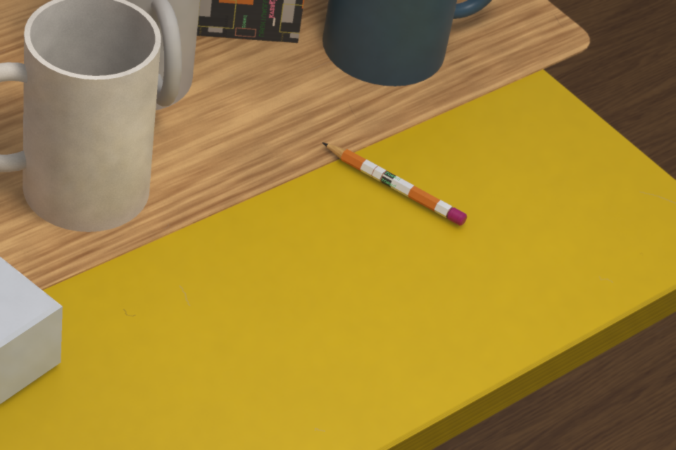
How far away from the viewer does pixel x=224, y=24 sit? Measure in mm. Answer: 1147
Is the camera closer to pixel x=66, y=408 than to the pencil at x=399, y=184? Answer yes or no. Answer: Yes
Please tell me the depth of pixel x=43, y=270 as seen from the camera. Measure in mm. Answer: 993
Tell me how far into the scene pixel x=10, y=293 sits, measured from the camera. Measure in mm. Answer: 914
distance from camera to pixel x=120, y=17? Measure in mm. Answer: 995
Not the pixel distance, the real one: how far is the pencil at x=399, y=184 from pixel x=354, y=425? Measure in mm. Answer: 181
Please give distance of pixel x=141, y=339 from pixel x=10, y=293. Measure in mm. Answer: 85
